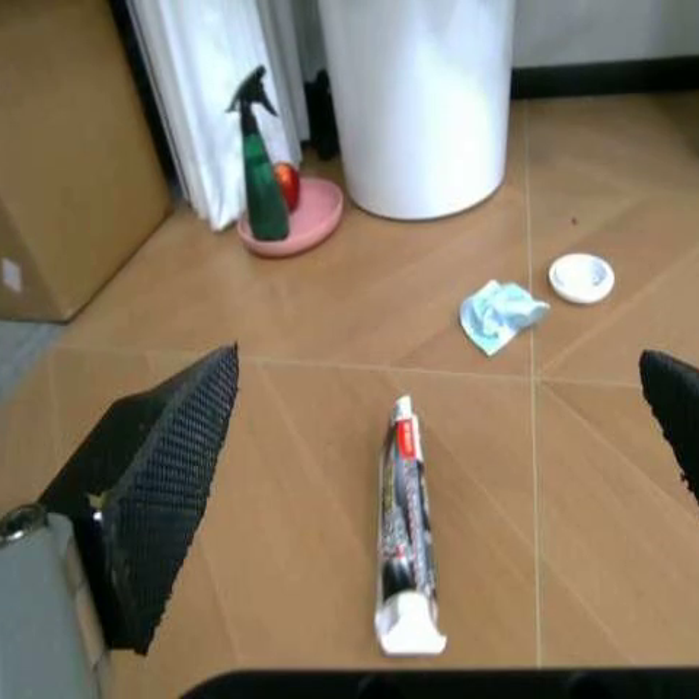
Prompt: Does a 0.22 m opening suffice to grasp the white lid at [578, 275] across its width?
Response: Yes.

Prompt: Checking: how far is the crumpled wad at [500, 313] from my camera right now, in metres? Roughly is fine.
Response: 0.69 m.

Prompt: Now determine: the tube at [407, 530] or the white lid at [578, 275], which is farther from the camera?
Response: The white lid.

